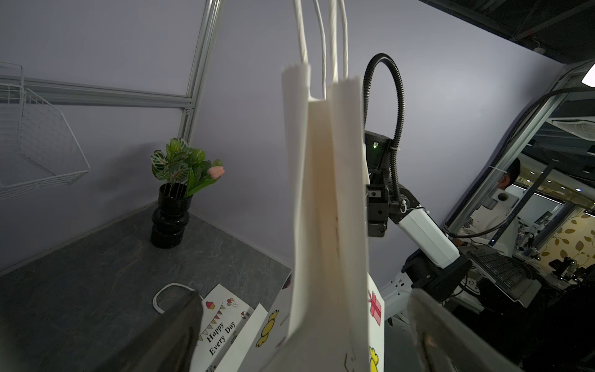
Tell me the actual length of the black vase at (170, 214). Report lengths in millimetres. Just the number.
197
